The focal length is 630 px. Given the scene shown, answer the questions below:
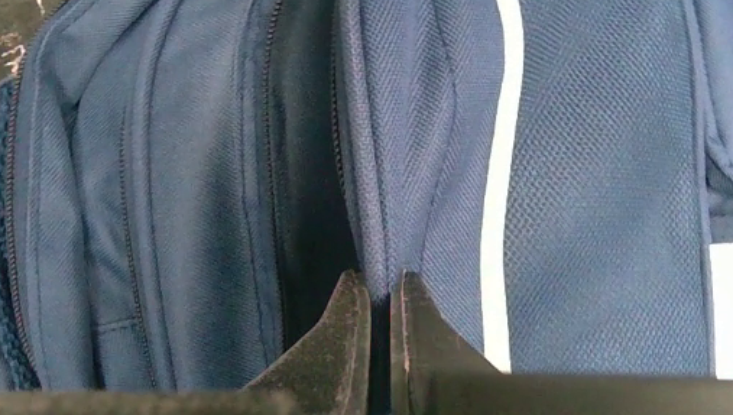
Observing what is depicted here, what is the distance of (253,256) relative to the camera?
6.58 inches

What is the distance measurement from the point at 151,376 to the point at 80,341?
0.021m

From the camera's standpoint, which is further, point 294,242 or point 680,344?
point 680,344

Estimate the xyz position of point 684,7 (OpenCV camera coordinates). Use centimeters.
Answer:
(10.1, -6.3, 19.3)

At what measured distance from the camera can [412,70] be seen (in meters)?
0.153

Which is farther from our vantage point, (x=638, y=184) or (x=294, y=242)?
(x=638, y=184)

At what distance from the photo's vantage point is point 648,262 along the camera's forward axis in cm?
19.2

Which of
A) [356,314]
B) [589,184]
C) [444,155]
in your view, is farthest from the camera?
[589,184]

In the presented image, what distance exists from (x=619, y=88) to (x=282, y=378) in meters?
0.149

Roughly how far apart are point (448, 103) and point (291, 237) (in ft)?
0.180

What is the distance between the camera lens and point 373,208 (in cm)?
13.1

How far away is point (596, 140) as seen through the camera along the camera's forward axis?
0.613 ft

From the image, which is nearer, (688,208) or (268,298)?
(268,298)

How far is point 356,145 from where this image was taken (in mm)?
133

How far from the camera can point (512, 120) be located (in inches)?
6.97

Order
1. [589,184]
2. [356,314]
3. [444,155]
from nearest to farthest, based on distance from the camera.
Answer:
[356,314] → [444,155] → [589,184]

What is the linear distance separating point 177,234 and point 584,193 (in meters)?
0.117

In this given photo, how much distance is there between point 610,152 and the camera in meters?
0.188

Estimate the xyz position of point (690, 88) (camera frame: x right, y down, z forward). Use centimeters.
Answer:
(10.3, -3.8, 19.5)

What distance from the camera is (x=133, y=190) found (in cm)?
16.5

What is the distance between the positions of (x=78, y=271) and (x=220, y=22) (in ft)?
0.255

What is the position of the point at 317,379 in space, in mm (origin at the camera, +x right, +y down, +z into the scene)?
(-6, 23, 83)

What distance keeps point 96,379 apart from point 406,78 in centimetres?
11.9
